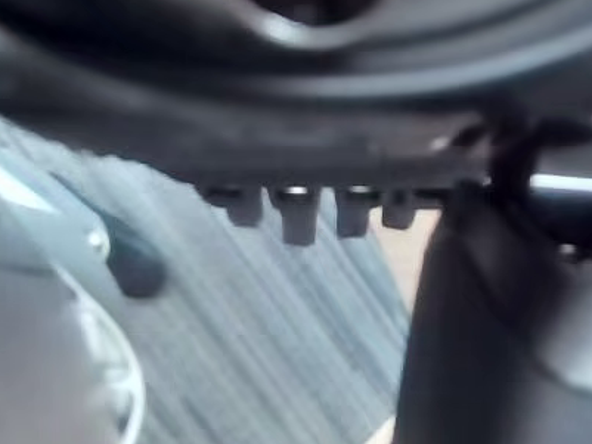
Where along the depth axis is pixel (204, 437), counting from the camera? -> 54.9 cm.
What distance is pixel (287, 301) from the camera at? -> 58.9 cm.
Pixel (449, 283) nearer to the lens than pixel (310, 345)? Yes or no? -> Yes.
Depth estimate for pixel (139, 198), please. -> 54.5 cm.
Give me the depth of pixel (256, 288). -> 57.8 cm.
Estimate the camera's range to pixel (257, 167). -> 7.2 cm.
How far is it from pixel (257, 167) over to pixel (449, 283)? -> 3.5 cm.
